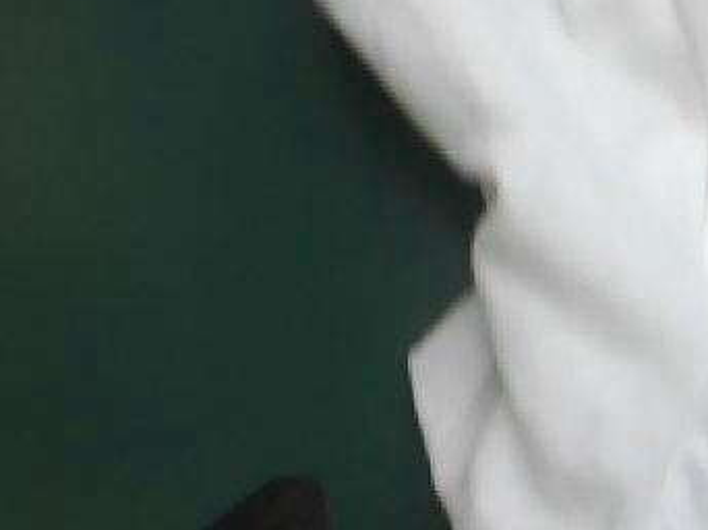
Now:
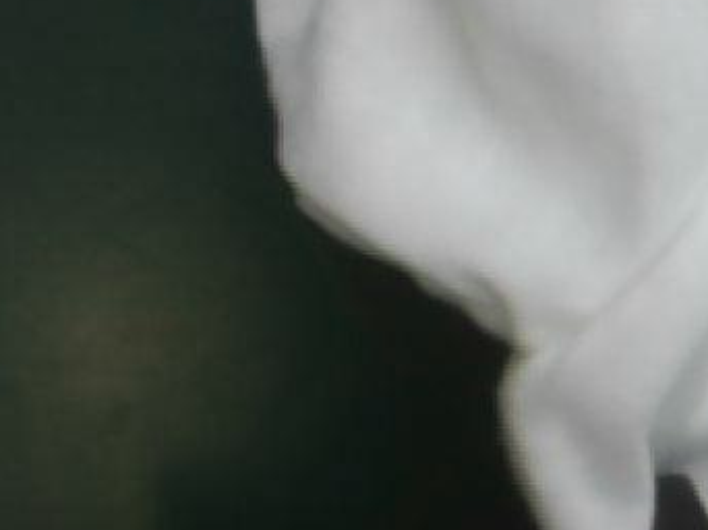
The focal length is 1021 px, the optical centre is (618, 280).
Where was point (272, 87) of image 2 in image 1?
[442, 500]
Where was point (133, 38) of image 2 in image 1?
[381, 482]
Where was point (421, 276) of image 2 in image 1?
out of view
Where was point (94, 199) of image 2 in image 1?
out of view
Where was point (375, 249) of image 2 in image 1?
out of view
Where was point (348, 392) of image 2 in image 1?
out of view
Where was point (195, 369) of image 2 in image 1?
out of view
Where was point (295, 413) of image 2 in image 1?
out of view
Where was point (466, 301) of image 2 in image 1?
out of view
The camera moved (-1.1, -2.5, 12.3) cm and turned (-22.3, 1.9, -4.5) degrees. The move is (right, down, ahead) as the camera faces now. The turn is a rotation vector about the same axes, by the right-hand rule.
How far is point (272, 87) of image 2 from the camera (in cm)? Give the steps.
In image 1: (442, 500)
Lens distortion: small
Corrected for the turn = (442, 500) rotated by (22.3, -1.9, 4.5) degrees = (406, 82)
Disparity in x = 406 − 272 = 134 px
Pixels from centre = 406 − 618 = -212 px
Depth = (focal length × move right − pixels from centre × move ahead) / disparity = (1021 × (-1.1) − (-212) × 12.3) / 134 = (-1123.1 − (-2607.6)) / 134 = 1484.5 / 134 = 11.1 cm
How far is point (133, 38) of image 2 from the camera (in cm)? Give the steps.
In image 1: (381, 482)
Lens distortion: small
Corrected for the turn = (381, 482) rotated by (22.3, -1.9, 4.5) degrees = (344, 59)
Disparity in x = 344 − 133 = 211 px
Pixels from centre = 344 − 618 = -274 px
Depth = (focal length × move right − pixels from centre × move ahead) / disparity = (1021 × (-1.1) − (-274) × 12.3) / 211 = (-1123.1 − (-3370.2)) / 211 = 2247.1 / 211 = 10.6 cm
